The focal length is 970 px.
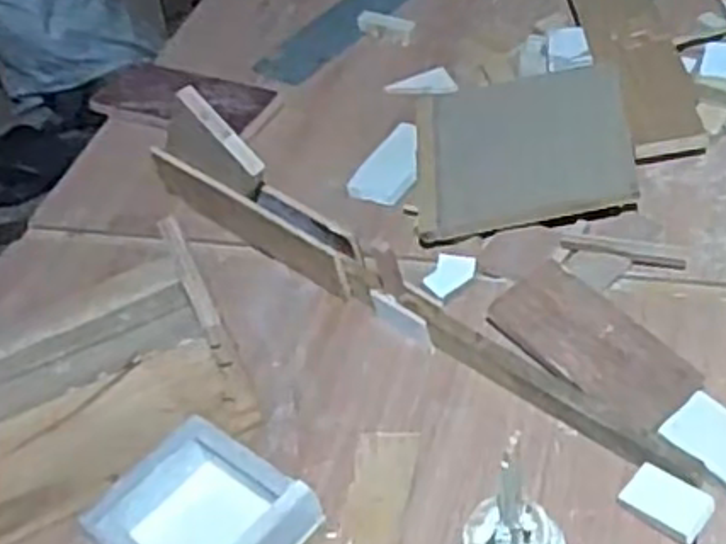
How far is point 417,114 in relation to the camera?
1.172 meters

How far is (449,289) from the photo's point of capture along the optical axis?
3.289 feet

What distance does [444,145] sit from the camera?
3.633 feet

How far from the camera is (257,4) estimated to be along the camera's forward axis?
146.1 cm

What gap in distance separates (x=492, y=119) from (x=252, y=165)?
27.3cm

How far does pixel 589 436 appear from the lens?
0.856 meters

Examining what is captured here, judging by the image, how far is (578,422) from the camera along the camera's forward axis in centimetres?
86.0

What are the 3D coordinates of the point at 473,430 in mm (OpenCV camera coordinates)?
(106, 147, 902)

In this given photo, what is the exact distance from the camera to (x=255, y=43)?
1.389 m

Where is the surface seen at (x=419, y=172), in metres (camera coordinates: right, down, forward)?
(0.070, -0.114, 1.120)

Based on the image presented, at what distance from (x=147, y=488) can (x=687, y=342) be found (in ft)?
1.637

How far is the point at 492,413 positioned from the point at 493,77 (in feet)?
1.637

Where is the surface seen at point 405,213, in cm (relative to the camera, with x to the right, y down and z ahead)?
(5.4, -6.6, 109.8)

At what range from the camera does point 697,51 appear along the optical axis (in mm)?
1169

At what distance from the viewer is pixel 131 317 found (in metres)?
1.012

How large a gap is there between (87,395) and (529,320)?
1.422 ft
